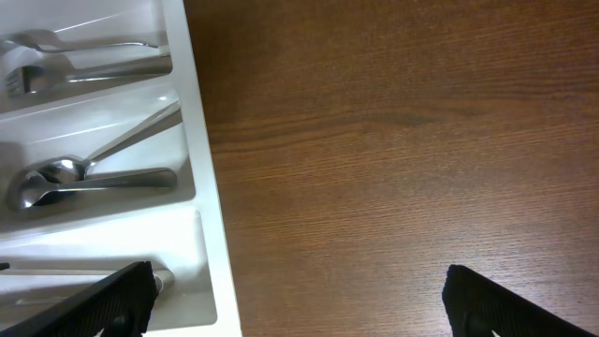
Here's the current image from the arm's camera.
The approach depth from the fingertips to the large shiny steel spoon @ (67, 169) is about 20.7 cm.
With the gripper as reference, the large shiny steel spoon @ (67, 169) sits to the left.
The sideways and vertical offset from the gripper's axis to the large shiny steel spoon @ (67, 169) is 23.7 cm to the left and 6.0 cm down.
